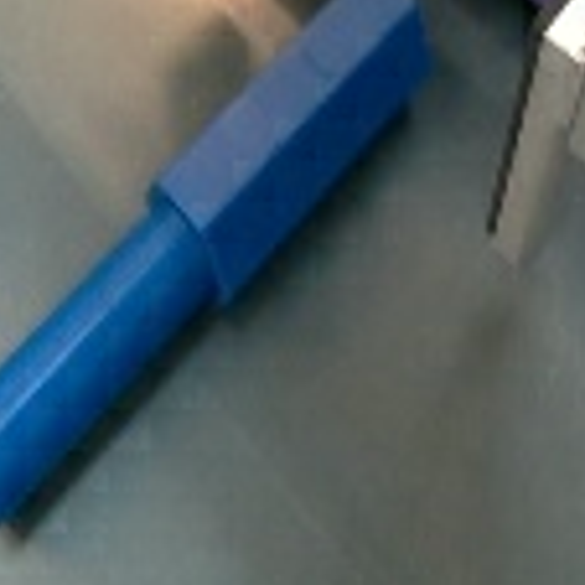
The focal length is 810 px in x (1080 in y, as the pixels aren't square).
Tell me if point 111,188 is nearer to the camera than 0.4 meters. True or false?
true

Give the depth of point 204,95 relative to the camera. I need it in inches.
Around 6.5 inches.

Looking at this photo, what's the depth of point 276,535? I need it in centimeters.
Estimated at 13.2 centimeters.

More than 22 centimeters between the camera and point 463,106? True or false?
false

